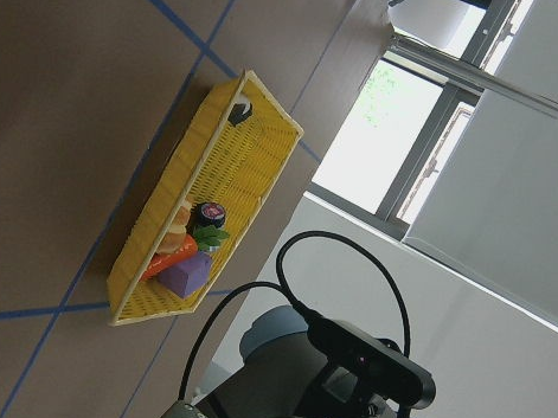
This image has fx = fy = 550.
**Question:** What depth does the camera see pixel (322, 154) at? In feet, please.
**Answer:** Roughly 4.7 ft.

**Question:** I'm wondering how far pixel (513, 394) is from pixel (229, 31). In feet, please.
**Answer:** Roughly 7.4 ft.

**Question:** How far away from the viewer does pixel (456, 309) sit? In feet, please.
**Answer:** Roughly 8.2 ft.

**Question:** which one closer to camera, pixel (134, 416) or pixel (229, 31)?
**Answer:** Pixel (229, 31).

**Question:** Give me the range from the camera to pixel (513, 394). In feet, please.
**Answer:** Roughly 7.8 ft.

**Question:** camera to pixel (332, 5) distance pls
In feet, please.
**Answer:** Roughly 3.3 ft.

